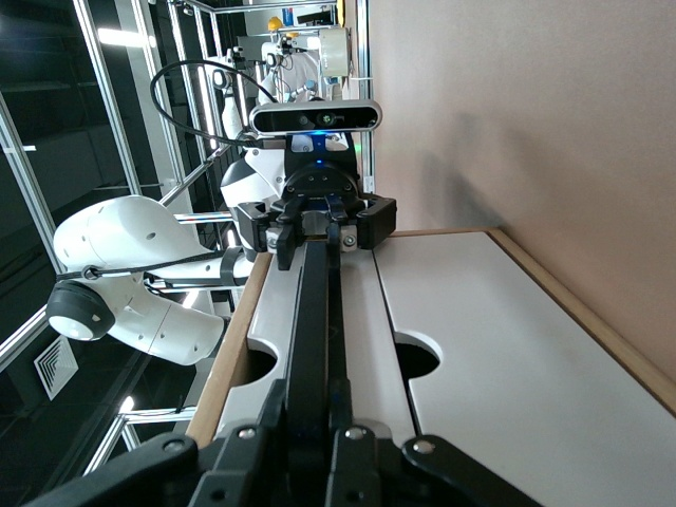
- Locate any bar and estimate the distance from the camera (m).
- (314, 306), 0.186 m
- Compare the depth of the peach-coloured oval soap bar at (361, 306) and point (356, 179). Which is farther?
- I don't see a peach-coloured oval soap bar.
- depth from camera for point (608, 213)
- roughly 0.209 m
